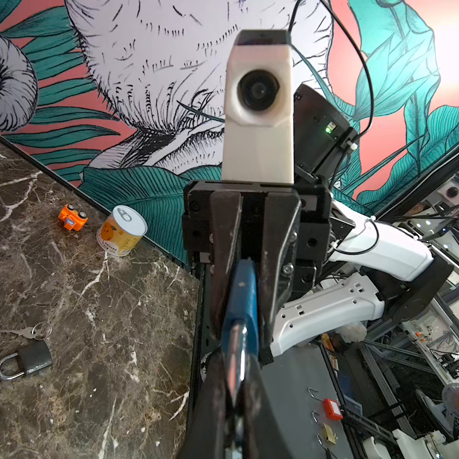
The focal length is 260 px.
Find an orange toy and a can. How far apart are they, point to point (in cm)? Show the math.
Orange toy: pixel (75, 218), depth ≈ 46.8 cm
Can: pixel (124, 228), depth ≈ 48.8 cm
Gap across the image ≈ 8.0 cm
Depth gap = 48.8 - 46.8 = 2.0 cm
Total distance = sqrt(gap across the image^2 + depth gap^2) = sqrt(8.0^2 + 2.0^2) = 8.2 cm
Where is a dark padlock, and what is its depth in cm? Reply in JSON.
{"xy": [34, 356], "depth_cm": 30.3}
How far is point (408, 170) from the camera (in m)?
0.657
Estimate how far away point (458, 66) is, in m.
0.547
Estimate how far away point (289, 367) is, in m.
0.690
